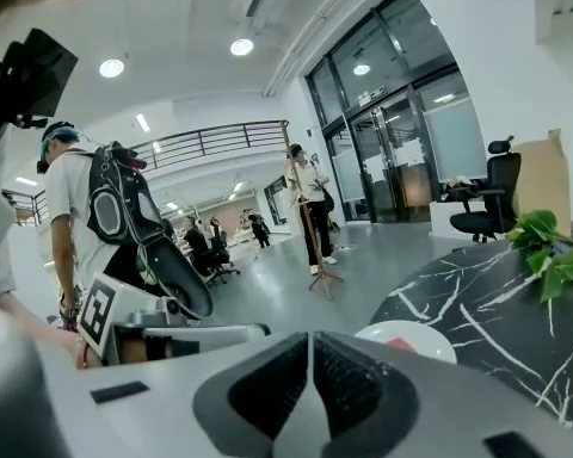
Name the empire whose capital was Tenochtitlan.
Tenochtitlan was the capital of the Aztec Empire.

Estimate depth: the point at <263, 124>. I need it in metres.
4.9 m.

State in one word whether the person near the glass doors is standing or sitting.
Standing

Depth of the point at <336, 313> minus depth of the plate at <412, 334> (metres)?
1.2 m.

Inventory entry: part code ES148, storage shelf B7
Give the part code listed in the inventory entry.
The part code is ES148.

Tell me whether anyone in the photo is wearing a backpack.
Yes, someone is.

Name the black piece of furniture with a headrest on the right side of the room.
An office chair

